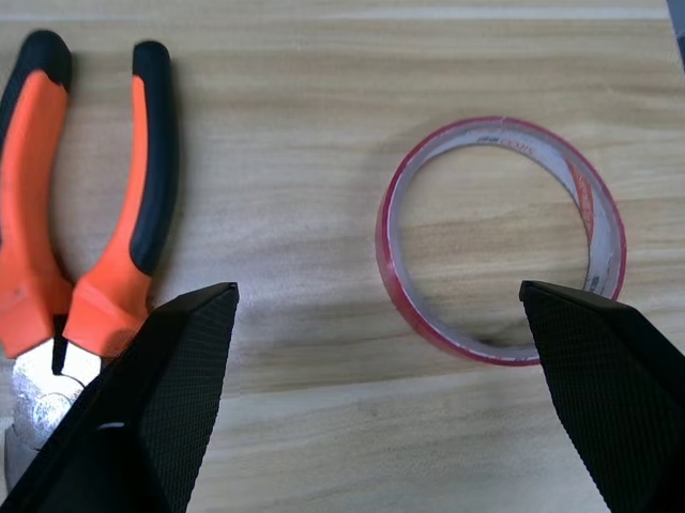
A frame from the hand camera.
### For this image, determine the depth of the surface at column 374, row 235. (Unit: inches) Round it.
About 6 in.

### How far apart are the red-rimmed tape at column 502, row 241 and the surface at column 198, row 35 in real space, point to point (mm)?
About 143 mm.

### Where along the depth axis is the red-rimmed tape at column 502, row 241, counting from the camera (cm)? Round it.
About 16 cm.

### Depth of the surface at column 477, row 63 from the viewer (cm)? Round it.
About 18 cm.

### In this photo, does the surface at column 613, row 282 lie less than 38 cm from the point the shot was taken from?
Yes.

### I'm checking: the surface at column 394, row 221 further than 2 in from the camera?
Yes.

